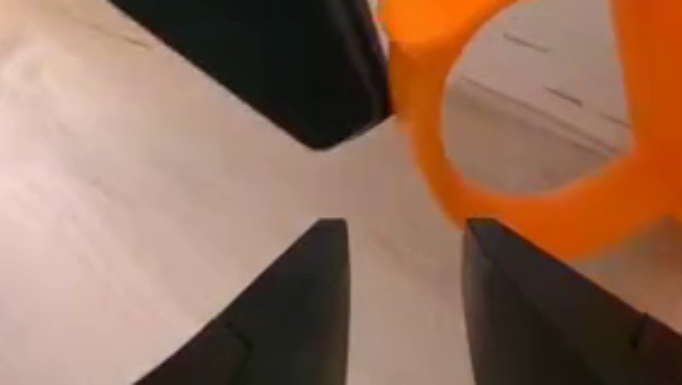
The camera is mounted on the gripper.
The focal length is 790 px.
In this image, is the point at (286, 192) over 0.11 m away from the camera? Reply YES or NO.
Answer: YES
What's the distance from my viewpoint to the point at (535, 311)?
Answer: Its depth is about 8.0 cm.
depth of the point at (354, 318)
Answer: Somewhere near 16.5 cm.
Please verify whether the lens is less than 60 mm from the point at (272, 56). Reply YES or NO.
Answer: NO
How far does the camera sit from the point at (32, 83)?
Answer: The point at (32, 83) sits about 26.5 cm away.
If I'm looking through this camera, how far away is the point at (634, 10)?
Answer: 10.6 cm, roughly.
